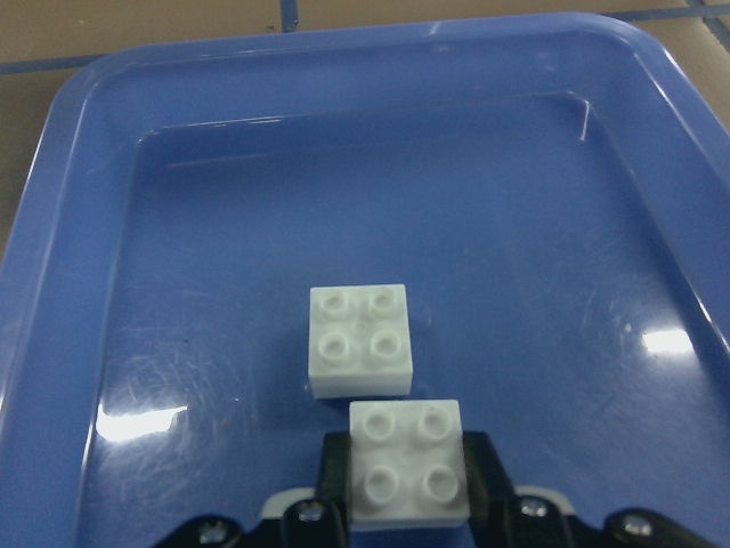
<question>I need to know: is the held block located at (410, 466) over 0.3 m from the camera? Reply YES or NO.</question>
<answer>NO</answer>
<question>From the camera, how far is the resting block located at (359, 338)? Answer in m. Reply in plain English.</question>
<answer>Looks like 0.17 m.</answer>
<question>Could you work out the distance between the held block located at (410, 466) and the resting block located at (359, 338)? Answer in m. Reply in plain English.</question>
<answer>The distance is about 0.04 m.</answer>
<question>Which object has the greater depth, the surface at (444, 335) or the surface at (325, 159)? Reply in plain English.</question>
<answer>The surface at (325, 159) is the farther one.</answer>
